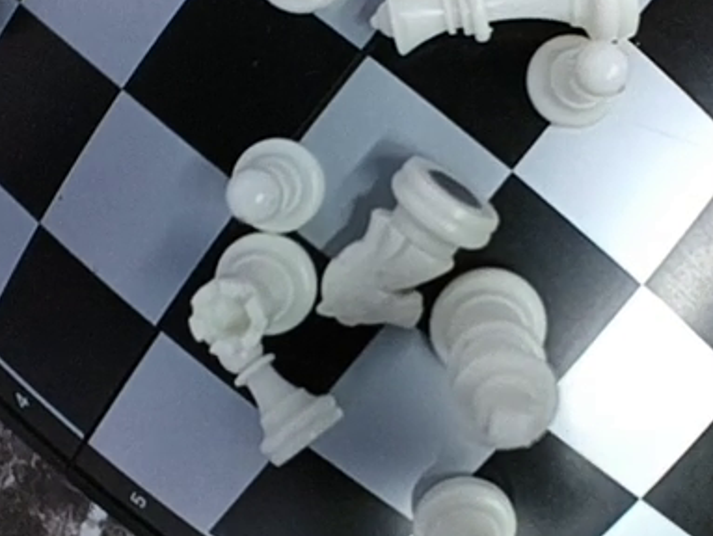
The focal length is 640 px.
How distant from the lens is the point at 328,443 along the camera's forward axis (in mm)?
118

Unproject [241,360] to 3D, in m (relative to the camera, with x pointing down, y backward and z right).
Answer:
(0.016, -0.109, -0.020)

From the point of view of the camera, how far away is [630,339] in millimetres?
108

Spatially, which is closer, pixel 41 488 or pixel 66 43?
pixel 66 43

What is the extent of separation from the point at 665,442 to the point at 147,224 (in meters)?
0.107

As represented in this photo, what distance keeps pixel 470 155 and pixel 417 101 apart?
1.3cm

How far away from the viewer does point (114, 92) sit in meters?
0.110

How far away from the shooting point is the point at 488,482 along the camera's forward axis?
0.114 metres

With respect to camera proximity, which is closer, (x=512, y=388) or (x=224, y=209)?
(x=512, y=388)

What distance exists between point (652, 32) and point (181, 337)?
10.2 cm

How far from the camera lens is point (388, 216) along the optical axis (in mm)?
100

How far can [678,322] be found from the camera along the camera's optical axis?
0.107 metres

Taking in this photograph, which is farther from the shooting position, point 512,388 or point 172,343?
point 172,343

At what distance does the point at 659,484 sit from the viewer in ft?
0.371

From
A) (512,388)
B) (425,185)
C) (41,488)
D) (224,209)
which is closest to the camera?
(512,388)

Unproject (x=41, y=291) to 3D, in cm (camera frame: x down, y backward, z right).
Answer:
(0.5, -11.9, -6.4)

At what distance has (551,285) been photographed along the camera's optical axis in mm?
108

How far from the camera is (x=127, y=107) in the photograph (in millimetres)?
110

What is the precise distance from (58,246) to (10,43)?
0.042m

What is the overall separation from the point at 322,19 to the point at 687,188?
0.071 metres

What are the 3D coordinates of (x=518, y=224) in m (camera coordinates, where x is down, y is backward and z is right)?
(-0.007, -0.107, 0.028)

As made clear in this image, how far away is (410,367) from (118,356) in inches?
2.24

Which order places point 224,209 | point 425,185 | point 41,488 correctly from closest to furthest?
point 425,185 → point 224,209 → point 41,488
